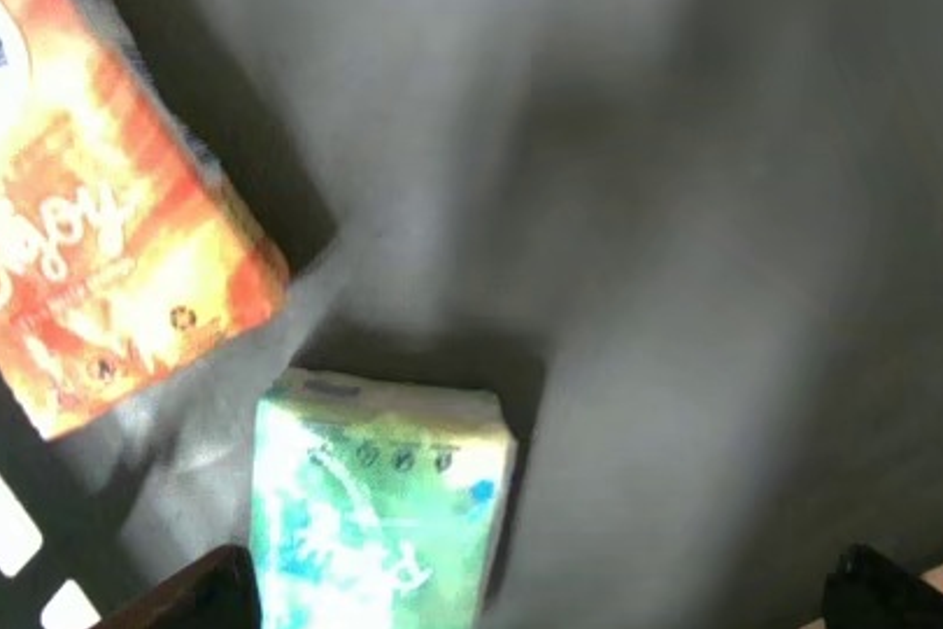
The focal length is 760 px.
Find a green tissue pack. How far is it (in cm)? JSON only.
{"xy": [383, 453], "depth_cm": 15.6}
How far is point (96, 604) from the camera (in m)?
0.169
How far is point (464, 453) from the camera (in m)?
0.158
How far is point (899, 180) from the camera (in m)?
0.185
